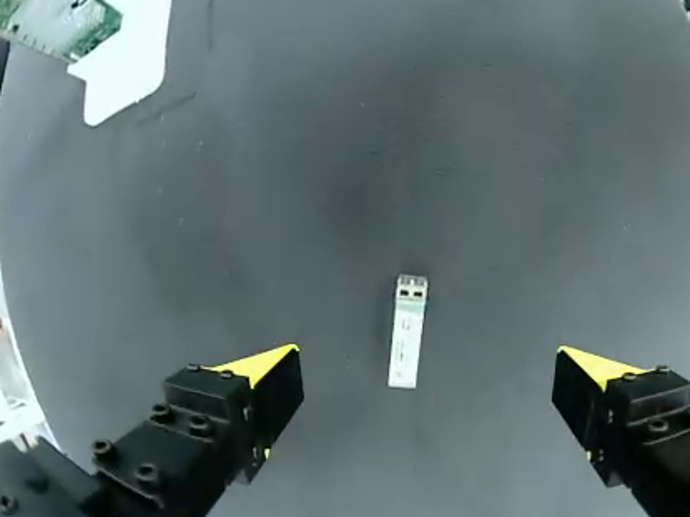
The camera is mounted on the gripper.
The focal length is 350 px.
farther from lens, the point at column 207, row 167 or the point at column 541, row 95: The point at column 207, row 167.
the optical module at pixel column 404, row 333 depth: 159 millimeters.
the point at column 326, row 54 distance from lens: 157 millimeters.
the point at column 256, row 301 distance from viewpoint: 175 millimeters.
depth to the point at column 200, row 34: 171 millimeters.
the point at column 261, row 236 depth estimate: 172 millimeters.
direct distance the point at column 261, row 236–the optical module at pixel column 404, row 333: 83 millimeters.
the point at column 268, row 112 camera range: 166 millimeters.
